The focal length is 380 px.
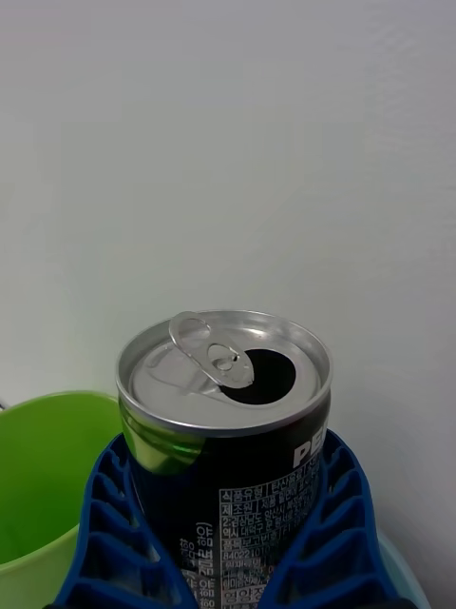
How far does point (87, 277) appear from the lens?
315 millimetres

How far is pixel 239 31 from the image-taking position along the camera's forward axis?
0.16 metres

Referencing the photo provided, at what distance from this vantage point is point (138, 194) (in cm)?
24.1

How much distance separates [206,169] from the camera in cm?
20.3

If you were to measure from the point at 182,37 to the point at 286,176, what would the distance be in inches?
3.39

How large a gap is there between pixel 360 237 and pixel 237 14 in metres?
0.11

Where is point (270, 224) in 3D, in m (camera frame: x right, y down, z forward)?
(0.024, -0.043, 0.193)

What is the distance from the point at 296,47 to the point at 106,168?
0.478ft

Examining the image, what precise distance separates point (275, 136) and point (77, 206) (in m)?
0.18

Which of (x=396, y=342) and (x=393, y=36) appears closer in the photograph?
(x=393, y=36)

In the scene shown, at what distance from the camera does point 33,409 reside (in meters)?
0.34

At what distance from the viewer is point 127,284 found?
285 millimetres

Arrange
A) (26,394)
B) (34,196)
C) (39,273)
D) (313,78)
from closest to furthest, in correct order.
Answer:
(313,78)
(34,196)
(39,273)
(26,394)

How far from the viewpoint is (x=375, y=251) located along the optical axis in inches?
6.58

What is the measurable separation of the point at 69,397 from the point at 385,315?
290 millimetres

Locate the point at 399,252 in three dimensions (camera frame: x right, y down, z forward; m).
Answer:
(0.076, -0.024, 0.162)

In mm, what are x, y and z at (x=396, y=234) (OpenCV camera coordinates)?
(74, -31, 159)

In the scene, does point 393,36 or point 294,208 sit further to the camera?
point 294,208

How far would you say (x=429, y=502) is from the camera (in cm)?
20.3

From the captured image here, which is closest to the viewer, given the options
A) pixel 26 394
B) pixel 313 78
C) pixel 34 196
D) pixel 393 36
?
pixel 393 36

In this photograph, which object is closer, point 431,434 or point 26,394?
point 431,434

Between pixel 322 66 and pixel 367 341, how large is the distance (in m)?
0.12

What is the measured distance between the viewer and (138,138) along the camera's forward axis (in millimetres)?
223
